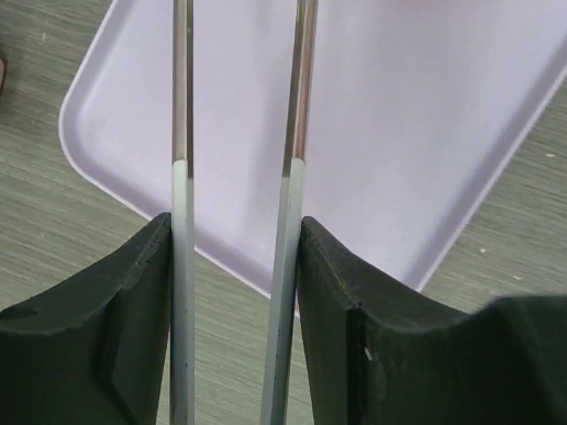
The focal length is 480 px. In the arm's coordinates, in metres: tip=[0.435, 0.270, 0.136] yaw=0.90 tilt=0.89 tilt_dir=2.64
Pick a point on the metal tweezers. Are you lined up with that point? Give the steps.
Metal tweezers: at (179, 364)
Spot straight below the gripper: (281, 200)
Gap right in the picture ≈ -0.009 m
Gap up in the picture ≈ -0.034 m
Picture right, in the arm's axes = (cos(yaw), sin(yaw)) = (cos(0.90), sin(0.90)) = (0.622, 0.783)
Picture up, in the arm's axes = (-sin(yaw), cos(yaw)) = (-0.783, 0.622)
Move = gap right * picture right + gap up * picture up = -0.009 * (0.622, 0.783) + (-0.034) * (-0.783, 0.622) = (0.021, -0.028) m
Goal = tip + move = (0.435, 0.270) + (0.021, -0.028) = (0.456, 0.242) m
Distance to move = sqrt(0.021^2 + (-0.028)^2) = 0.035 m
Lined up (within 0.02 m)? 0.035 >= 0.02, so no
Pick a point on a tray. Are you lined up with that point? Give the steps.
Tray: at (457, 29)
Spot straight below the gripper: (281, 200)
Gap right in the picture ≈ 0.090 m
Gap up in the picture ≈ 0.087 m
Picture right, in the arm's axes = (cos(yaw), sin(yaw)) = (cos(0.90), sin(0.90)) = (0.622, 0.783)
Picture up, in the arm's axes = (-sin(yaw), cos(yaw)) = (-0.783, 0.622)
Move = gap right * picture right + gap up * picture up = 0.090 * (0.622, 0.783) + 0.087 * (-0.783, 0.622) = (-0.012, 0.125) m
Goal = tip + move = (0.435, 0.270) + (-0.012, 0.125) = (0.423, 0.395) m
Distance to move = sqrt((-0.012)^2 + 0.125^2) = 0.126 m
Lined up (within 0.02 m)? 0.126 >= 0.02, so no
